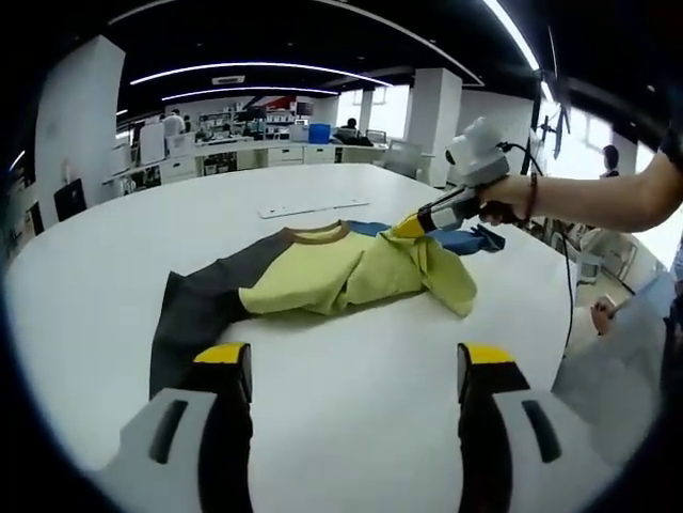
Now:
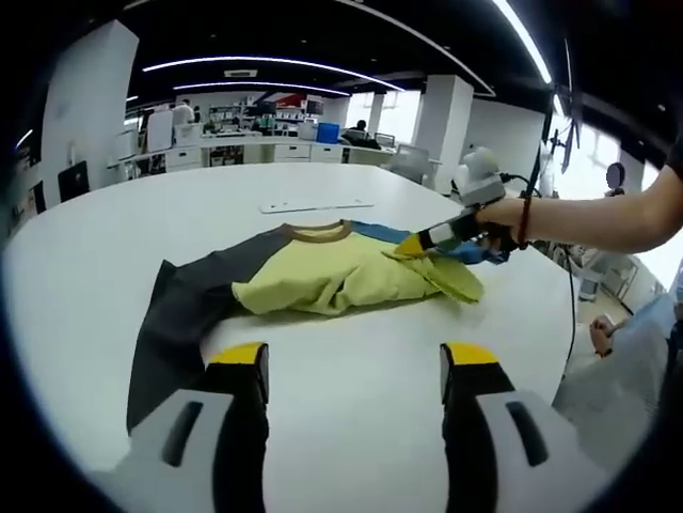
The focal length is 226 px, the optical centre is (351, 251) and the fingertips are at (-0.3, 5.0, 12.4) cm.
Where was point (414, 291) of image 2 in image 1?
[413, 285]
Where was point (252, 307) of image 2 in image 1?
[258, 310]
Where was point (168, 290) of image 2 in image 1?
[177, 299]
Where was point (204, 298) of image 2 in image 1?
[212, 305]
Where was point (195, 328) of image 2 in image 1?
[205, 334]
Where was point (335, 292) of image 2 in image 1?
[339, 292]
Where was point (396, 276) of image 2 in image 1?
[396, 272]
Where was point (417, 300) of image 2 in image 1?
[416, 293]
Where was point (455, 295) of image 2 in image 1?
[453, 287]
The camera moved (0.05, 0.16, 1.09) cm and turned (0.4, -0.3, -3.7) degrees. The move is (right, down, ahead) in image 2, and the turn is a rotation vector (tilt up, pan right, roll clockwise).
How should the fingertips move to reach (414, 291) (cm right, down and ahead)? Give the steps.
Match in image 1: (413, 285)
Lens distortion: small
With the camera's turn undone = (413, 285) rotated by (-0.4, 0.3, 3.7) degrees = (412, 291)
Disparity in x = 412 − 414 = -2 px, too small to triangulate
Depth ≈ 28.5 cm
Right of the camera ≈ 8.3 cm
Down from the camera ≈ 5.2 cm
From the fingertips = (right, down, depth) − fingertips = (8.3, 5.2, 28.5) − (-0.3, 5.0, 12.4) = (8.6, 0.2, 16.1) cm
Between the fingers? no
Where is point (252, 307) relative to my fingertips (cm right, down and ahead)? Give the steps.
Match in image 1: (258, 310)
Lens distortion: small
With the camera's turn undone = (258, 310) rotated by (-0.4, 0.3, 3.7) degrees = (256, 305)
Disparity in x = 256 − 252 = 4 px, too small to triangulate
Depth ≈ 20.9 cm
Right of the camera ≈ -10.0 cm
Down from the camera ≈ 5.6 cm
From the fingertips = (right, down, depth) − fingertips = (-10.0, 5.6, 20.9) − (-0.3, 5.0, 12.4) = (-9.7, 0.6, 8.5) cm
Between the fingers? no
